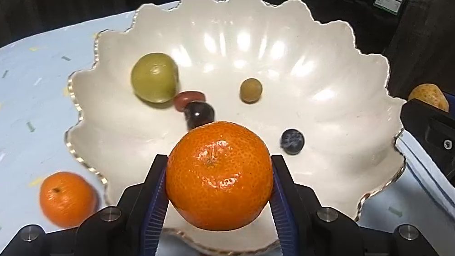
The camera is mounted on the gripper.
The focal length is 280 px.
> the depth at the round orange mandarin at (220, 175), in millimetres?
94 millimetres
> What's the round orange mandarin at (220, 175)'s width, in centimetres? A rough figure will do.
4 centimetres
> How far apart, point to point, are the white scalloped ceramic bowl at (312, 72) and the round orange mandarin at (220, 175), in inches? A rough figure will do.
9 inches
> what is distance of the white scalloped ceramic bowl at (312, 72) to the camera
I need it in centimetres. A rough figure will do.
30 centimetres
